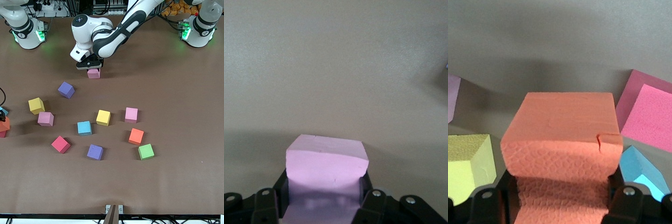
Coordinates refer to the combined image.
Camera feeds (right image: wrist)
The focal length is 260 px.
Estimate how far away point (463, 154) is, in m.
0.29
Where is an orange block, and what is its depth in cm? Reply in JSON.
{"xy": [562, 140], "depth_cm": 12.0}
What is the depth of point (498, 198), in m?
0.11
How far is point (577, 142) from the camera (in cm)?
11.9
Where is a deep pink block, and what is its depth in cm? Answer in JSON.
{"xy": [657, 113], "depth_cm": 25.7}
